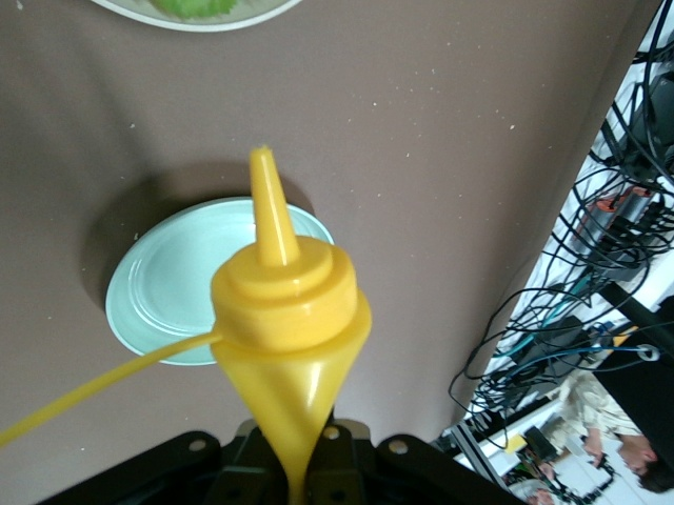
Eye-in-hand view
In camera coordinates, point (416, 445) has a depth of 4 inches.
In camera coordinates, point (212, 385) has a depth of 19 inches.
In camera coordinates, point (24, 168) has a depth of 10 inches.
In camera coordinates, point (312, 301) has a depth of 4 inches.
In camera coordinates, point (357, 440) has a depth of 5 inches.
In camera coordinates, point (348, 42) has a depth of 11 inches.
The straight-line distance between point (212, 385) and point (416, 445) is 17 inches.
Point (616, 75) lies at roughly 18 inches from the camera.
